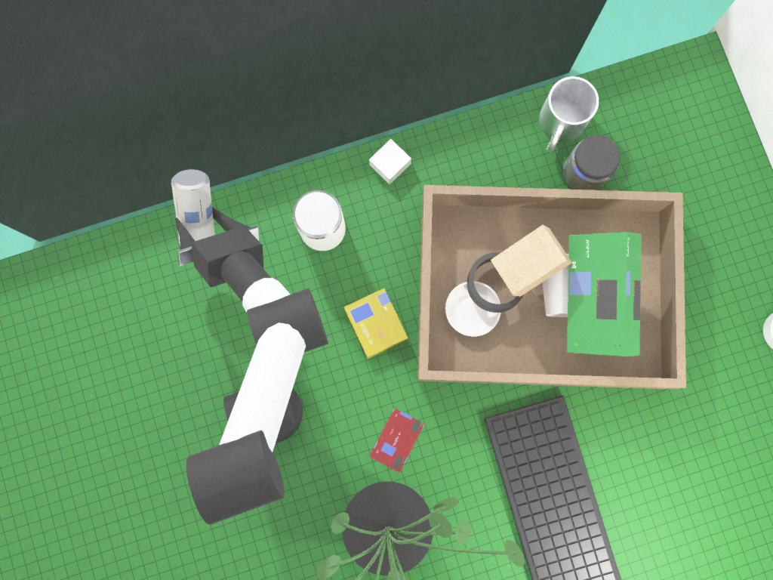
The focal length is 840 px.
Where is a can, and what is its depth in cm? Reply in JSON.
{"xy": [319, 220], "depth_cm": 125.4}
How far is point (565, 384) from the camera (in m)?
1.254
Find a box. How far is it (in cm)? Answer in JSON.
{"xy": [376, 323], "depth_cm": 131.6}
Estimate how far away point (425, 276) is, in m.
1.276
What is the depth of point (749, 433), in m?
1.314
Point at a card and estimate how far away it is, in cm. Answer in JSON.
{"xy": [396, 440], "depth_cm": 131.4}
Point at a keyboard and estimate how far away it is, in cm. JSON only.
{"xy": [551, 493], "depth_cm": 128.9}
